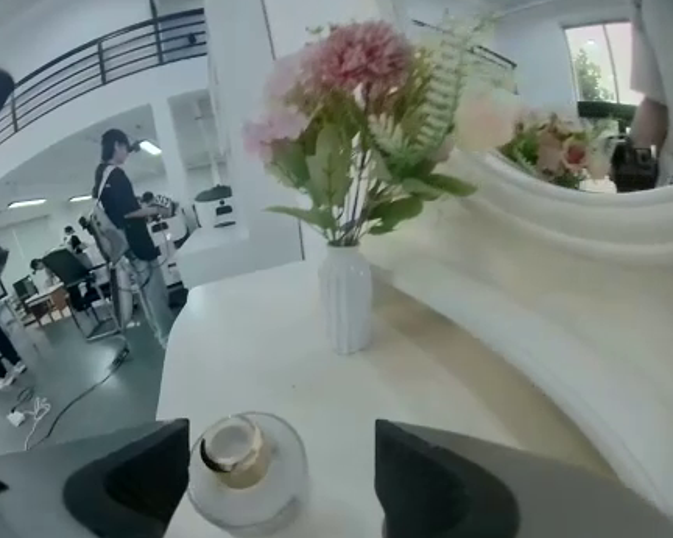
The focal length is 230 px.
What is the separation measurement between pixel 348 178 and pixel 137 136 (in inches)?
174.46

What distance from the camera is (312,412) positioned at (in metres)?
0.191

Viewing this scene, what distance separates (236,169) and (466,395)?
3.455 ft

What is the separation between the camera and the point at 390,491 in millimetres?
61

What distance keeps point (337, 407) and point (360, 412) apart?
22 mm

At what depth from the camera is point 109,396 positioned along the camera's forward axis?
919 millimetres

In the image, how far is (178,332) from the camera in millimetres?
322

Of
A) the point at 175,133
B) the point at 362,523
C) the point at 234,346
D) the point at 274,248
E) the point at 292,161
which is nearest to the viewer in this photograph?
the point at 362,523

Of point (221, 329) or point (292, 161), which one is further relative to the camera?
point (221, 329)

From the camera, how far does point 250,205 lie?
0.986 metres

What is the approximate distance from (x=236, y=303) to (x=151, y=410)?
47.14 inches

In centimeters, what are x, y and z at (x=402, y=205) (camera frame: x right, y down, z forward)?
(5.7, -5.5, 20.6)

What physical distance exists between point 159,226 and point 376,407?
2.486 meters

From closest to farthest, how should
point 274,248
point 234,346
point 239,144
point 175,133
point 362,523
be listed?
point 362,523 → point 234,346 → point 239,144 → point 274,248 → point 175,133

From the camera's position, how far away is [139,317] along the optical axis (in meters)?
1.832

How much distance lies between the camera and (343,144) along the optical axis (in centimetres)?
16.9

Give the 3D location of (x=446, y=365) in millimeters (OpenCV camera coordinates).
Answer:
(123, 100, 241)

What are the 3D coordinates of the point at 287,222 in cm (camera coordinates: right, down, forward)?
(-22.1, -22.1, 108.0)

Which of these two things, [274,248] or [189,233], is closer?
[274,248]

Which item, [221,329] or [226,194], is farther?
[226,194]

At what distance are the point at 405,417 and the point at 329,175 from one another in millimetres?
217

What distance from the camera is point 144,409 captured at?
895 mm

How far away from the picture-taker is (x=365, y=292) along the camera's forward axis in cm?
24.4
